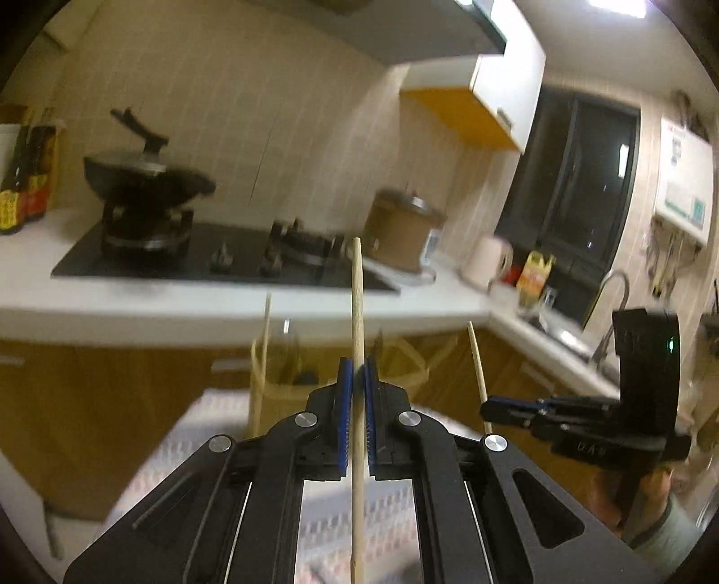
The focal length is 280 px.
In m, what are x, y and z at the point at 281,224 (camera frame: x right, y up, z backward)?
(-0.195, 0.185, -0.663)

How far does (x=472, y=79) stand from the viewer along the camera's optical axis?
0.65 metres

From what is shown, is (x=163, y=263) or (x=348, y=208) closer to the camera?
(x=163, y=263)

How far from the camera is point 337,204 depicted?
1.03m

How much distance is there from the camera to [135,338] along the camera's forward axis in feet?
0.87

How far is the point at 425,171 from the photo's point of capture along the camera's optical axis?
3.901ft

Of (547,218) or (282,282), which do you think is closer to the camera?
(282,282)

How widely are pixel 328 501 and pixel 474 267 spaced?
3.593ft

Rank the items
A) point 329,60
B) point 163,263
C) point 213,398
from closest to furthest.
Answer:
point 213,398 → point 163,263 → point 329,60

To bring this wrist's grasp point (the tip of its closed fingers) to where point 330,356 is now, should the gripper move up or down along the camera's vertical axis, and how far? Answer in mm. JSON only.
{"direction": "down", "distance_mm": 33}

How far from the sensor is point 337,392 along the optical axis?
9.8 cm

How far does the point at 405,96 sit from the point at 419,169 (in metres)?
0.36

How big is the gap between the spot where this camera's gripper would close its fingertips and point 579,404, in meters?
0.20

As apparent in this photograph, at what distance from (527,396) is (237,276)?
88.7 centimetres

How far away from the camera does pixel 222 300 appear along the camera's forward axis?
0.36 m

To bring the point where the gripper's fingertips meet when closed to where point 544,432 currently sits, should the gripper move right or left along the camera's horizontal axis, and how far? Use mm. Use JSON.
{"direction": "right", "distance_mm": 117}

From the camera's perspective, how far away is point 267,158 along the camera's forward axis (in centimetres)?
79.1

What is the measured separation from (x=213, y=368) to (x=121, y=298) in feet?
0.58

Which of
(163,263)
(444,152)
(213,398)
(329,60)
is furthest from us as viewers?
(444,152)

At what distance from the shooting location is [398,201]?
81.4 centimetres

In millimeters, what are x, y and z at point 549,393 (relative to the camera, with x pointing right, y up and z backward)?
(593, -300, -677)

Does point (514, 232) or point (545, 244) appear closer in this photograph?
point (545, 244)

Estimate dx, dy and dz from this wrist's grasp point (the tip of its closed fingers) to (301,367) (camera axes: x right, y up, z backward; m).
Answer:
(-0.061, -0.038, -0.151)

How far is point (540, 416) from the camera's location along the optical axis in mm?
148

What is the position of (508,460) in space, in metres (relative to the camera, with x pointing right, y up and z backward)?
(0.043, -0.047, -0.062)

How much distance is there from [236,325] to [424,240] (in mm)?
667

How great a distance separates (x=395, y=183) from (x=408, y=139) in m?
0.21
